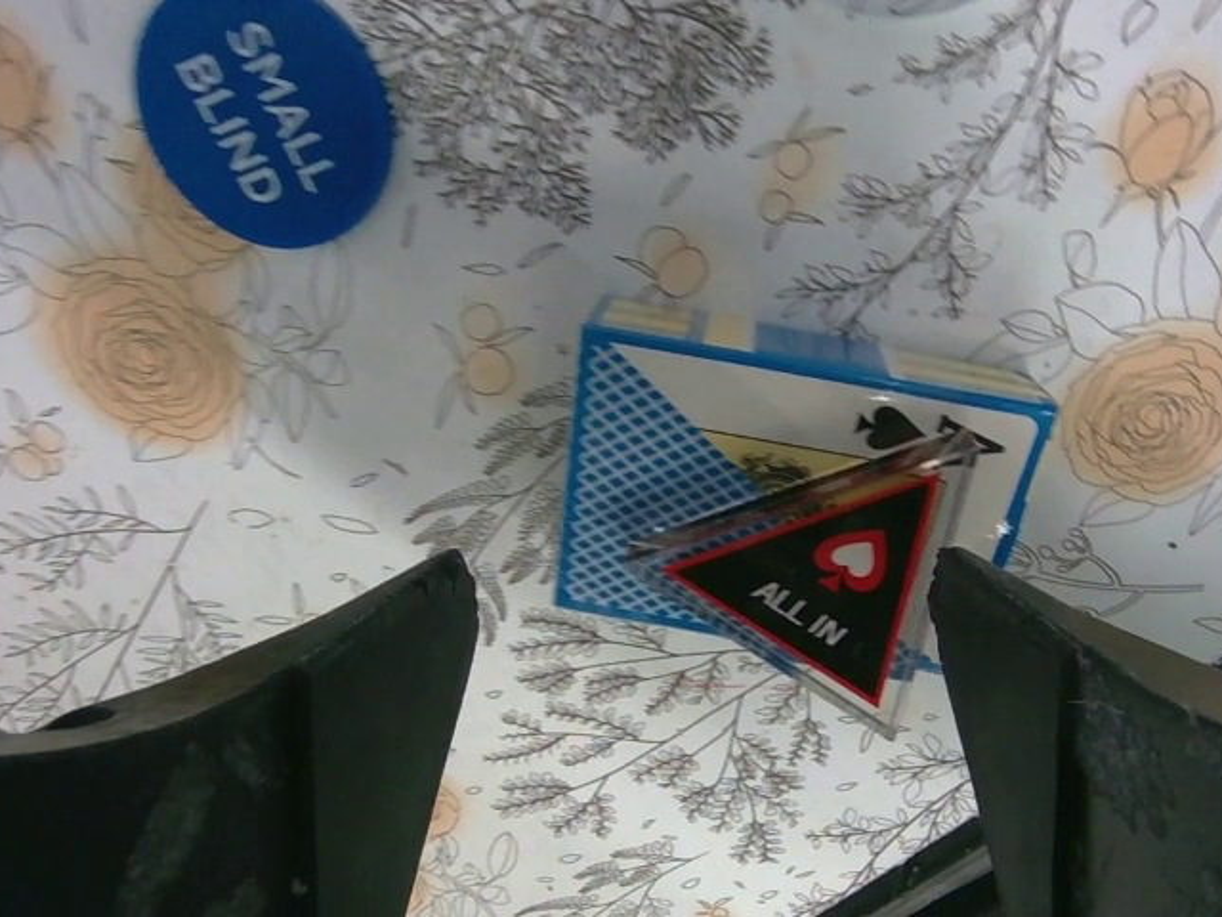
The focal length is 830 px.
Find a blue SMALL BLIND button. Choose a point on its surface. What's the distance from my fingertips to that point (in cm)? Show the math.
Where the fingertips would meet: at (704, 569), depth ≈ 14.9 cm
Blue SMALL BLIND button: at (264, 113), depth ≈ 15.5 cm
Forward = object depth - fingertip depth = 15.5 - 14.9 = 0.6 cm
Right of the fingertips ≈ -8.3 cm
Down from the fingertips ≈ -8.5 cm
Distance = √(forward² + right² + down²) = √(0.6² + (-8.3)² + (-8.5)²) = 11.9 cm
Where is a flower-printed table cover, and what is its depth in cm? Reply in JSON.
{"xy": [1154, 199], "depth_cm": 15.4}
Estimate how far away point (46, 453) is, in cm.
19.5
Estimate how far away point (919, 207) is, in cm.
15.8
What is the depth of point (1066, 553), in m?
0.189
